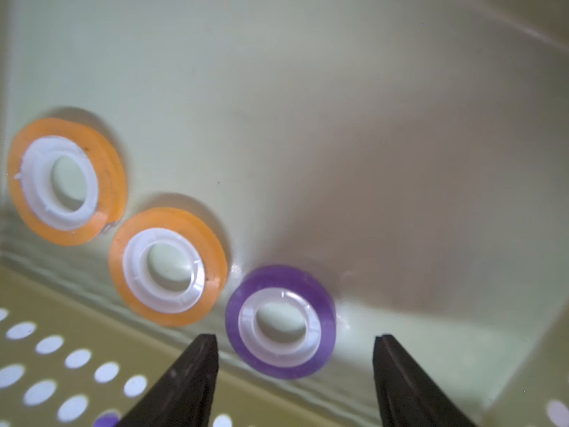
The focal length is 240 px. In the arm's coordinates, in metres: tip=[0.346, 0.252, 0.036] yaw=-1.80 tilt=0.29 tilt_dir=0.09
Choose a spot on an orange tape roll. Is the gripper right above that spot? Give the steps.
Orange tape roll: at (51, 138)
Spot straight below the gripper: (306, 319)
Offset right in the picture ≈ -0.117 m
Offset up in the picture ≈ 0.078 m
Picture right, in the arm's axes = (cos(yaw), sin(yaw)) = (cos(-1.80), sin(-1.80)) = (-0.227, -0.974)
Picture up, in the arm's axes = (-sin(yaw), cos(yaw)) = (0.974, -0.227)
Move = offset right · picture right + offset up · picture up = -0.117 · (-0.227, -0.974) + 0.078 · (0.974, -0.227) = (0.103, 0.096) m
Target = tip + move = (0.346, 0.252) + (0.103, 0.096) = (0.449, 0.348) m
Length of the move = √(0.103² + 0.096²) = 0.141 m
Lined up (within 0.02 m)? 0.141 ≥ 0.02, so no
